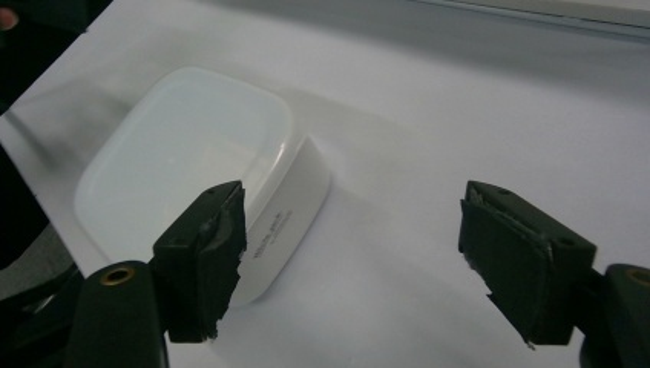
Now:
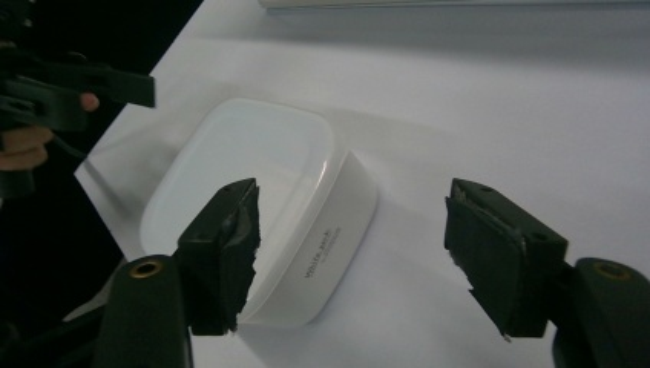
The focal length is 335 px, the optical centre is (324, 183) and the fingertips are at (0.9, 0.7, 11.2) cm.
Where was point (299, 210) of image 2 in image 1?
[253, 191]
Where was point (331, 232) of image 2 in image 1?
[282, 215]
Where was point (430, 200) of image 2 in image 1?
[384, 190]
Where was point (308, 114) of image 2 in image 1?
[268, 94]
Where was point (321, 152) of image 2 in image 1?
[278, 134]
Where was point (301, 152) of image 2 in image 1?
[258, 132]
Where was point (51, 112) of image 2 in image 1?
out of view
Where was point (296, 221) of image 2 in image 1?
[249, 201]
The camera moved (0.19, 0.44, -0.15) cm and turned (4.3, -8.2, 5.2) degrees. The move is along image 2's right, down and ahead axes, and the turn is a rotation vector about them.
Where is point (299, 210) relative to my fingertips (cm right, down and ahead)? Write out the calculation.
Same point in image 1: (253, 191)
Lens distortion: small
With the camera's turn undone = (253, 191) rotated by (-4.3, 8.2, -5.2) degrees = (304, 220)
Disparity in y = 220 - 210 = 10 px
Pixels from centre = 220 - 183 = 37 px
Depth = (focal length * move down - pixels from centre * move ahead) / disparity = (335 * 0.44 - 37 * (-0.15)) / 10 = (147.4 - (-5.55)) / 10 = 152.95 / 10 = 15.3 cm
Right of the camera = (x - centre x) * depth / focal length = (299 - 324) * 15.3 / 335 = -1.1 cm
Down from the camera = (y - centre y) * depth / focal length = (210 - 183) * 15.3 / 335 = 1.2 cm
Offset = (right, down, depth) - fingertips = (-1.1, 1.2, 15.3) - (0.9, 0.7, 11.2) = (-2.0, 0.5, 4.1) cm
Would the fingertips close on that exact spot? no
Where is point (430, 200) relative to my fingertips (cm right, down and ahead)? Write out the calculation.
Same point in image 1: (384, 190)
Lens distortion: small
With the camera's turn undone = (384, 190) rotated by (-4.3, 8.2, -5.2) degrees = (437, 208)
Disparity in y = 208 - 200 = 8 px, too small to triangulate
Estimated depth ≈ 18.8 cm
Right of the camera = (x - centre x) * depth / focal length = (430 - 324) * 18.8 / 335 = 5.9 cm
Down from the camera = (y - centre y) * depth / focal length = (200 - 183) * 18.8 / 335 = 1.0 cm
Offset = (right, down, depth) - fingertips = (5.9, 1.0, 18.8) - (0.9, 0.7, 11.2) = (5.0, 0.3, 7.6) cm
Would the fingertips close on that exact spot? no
